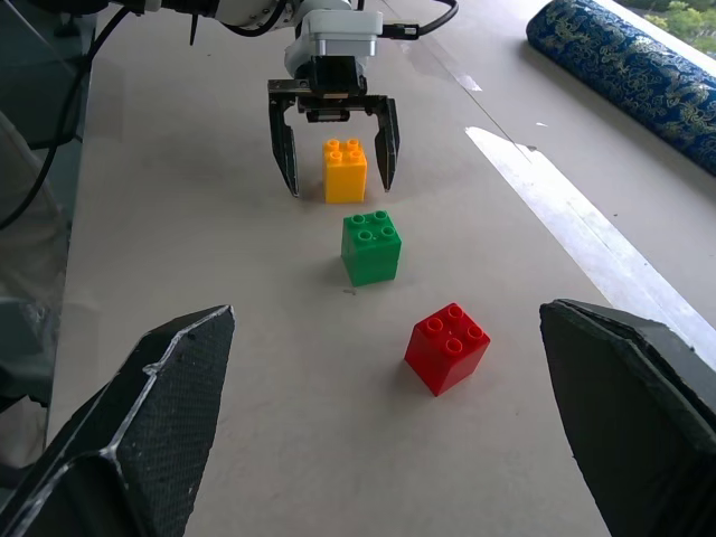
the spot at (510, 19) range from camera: 64.2 centimetres
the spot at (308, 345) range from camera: 26.6 centimetres
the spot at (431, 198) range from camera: 36.6 centimetres
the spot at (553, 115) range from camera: 47.5 centimetres
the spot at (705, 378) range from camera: 6.3 centimetres
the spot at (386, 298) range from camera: 29.4 centimetres
